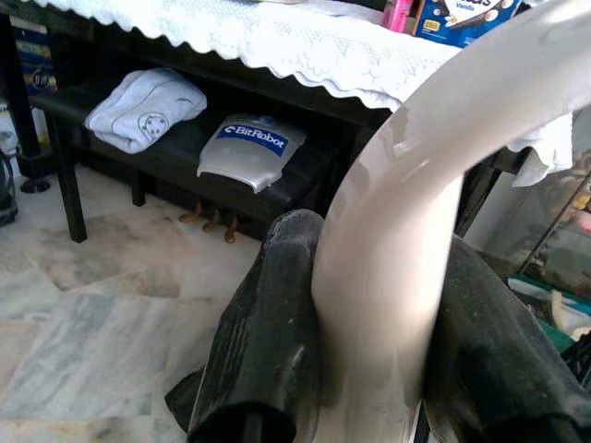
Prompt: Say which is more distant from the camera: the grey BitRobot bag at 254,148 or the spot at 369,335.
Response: the grey BitRobot bag at 254,148

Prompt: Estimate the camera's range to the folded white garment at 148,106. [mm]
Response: approx. 785 millimetres

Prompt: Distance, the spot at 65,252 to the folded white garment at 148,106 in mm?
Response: approx. 571 millimetres

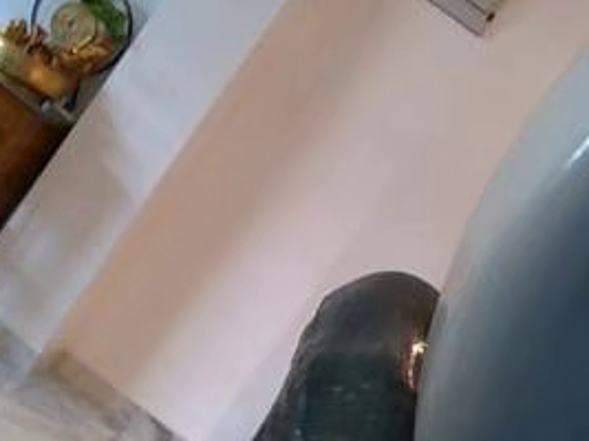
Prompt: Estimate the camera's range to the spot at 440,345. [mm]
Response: approx. 62 millimetres

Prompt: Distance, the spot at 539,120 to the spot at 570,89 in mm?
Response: approx. 3 millimetres

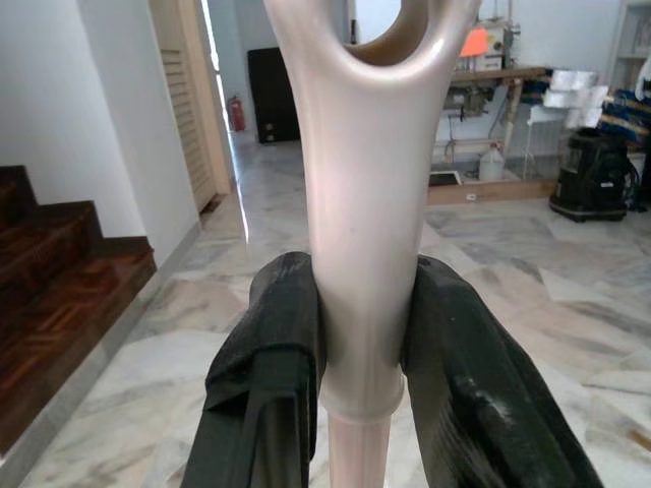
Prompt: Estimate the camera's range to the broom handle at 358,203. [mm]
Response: approx. 69 millimetres

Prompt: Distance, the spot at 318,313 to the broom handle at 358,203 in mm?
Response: approx. 25 millimetres

